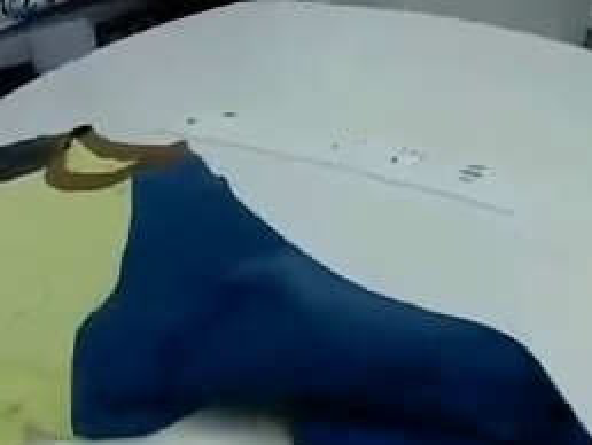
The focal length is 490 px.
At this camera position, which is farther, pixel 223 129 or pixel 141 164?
pixel 223 129

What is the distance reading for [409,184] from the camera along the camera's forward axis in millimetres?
286

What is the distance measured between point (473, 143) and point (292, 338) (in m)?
0.237

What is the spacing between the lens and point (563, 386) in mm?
155

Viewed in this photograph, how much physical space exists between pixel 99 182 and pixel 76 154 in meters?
0.064

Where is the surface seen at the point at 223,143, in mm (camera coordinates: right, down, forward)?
(-55, -59, 355)

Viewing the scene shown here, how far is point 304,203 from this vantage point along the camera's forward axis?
0.901ft

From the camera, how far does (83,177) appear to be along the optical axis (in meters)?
0.325

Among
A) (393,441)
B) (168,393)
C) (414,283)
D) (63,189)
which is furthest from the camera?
(63,189)

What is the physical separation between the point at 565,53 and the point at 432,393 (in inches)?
27.17

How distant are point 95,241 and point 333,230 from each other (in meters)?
0.134

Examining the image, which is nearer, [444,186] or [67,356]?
[67,356]

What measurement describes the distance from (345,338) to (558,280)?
0.121m

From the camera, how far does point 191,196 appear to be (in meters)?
0.283

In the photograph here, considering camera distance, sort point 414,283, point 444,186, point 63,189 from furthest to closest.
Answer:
point 63,189, point 444,186, point 414,283

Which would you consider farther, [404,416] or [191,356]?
[191,356]

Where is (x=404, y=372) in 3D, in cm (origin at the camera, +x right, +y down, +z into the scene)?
(3.2, 4.5, 13.7)

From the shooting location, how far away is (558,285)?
20.3 cm

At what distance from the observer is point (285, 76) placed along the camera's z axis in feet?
1.592

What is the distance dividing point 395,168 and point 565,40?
224.4 cm

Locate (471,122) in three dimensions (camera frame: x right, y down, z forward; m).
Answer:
(0.134, -0.084, 0.367)

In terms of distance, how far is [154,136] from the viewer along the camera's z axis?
383mm

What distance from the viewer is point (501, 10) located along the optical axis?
2.123 meters
